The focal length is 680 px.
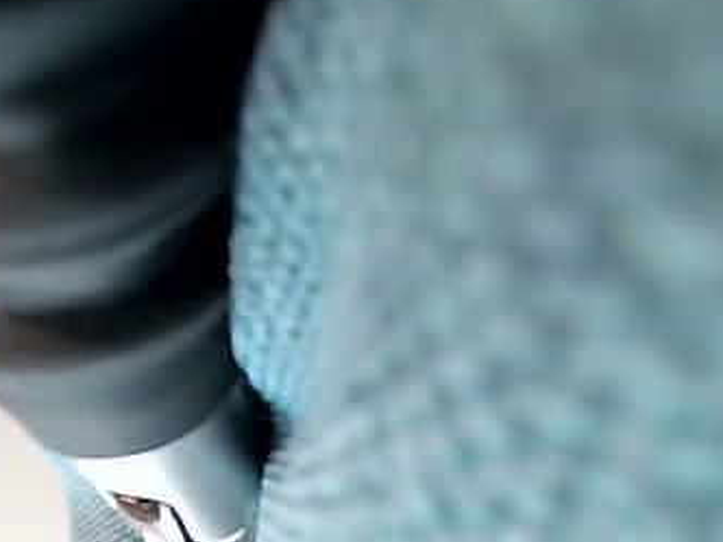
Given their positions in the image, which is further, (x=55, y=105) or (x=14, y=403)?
(x=14, y=403)

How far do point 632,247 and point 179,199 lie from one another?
40 millimetres

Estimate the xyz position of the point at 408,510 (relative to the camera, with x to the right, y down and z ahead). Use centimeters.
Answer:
(0.5, 2.4, 6.7)

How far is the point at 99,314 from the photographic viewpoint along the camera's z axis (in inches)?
2.87

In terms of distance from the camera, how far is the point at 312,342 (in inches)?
3.12

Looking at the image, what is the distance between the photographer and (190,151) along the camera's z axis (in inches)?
2.56

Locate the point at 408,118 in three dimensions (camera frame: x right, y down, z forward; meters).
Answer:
(0.004, -0.012, 0.059)

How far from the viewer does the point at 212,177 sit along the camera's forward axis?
6.9cm

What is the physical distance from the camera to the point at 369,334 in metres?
0.068

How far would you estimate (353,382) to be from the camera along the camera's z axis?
0.071 meters

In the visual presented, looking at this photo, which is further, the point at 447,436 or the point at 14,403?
the point at 14,403

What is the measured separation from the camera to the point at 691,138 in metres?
0.043

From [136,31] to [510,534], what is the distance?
52mm

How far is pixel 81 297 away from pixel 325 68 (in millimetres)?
34

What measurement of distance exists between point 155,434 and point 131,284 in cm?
2.4

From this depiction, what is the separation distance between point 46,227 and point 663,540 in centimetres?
5.7

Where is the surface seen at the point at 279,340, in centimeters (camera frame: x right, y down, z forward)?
(-1.0, 0.8, 8.2)

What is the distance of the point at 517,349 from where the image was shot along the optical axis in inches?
2.13

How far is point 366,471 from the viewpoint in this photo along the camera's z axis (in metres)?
0.071

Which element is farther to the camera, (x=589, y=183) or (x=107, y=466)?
(x=107, y=466)

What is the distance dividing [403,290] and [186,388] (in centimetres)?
3.5
